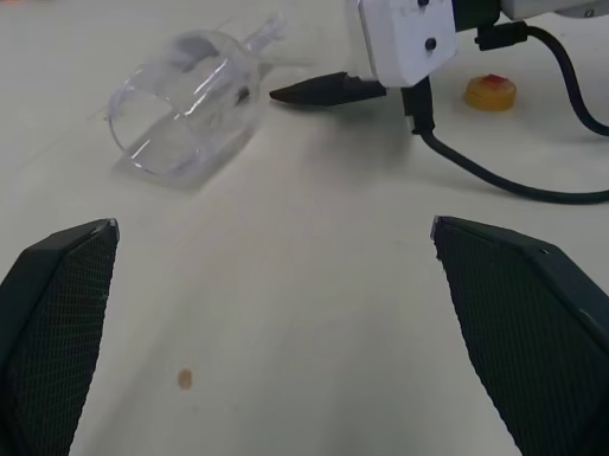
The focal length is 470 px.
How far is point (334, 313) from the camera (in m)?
0.200
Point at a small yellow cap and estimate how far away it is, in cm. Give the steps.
Pixel: (488, 94)
Opposite edges: (466, 92), (515, 92)
Size in the image = 515 − 466 = 49 px
Physical size ≈ 3.1 cm
Distance from the camera = focal length × physical size ÷ size in the image = 470 × 3.1 ÷ 49 = 29.7 cm
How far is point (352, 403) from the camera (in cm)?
16.8
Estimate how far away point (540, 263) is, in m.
0.072
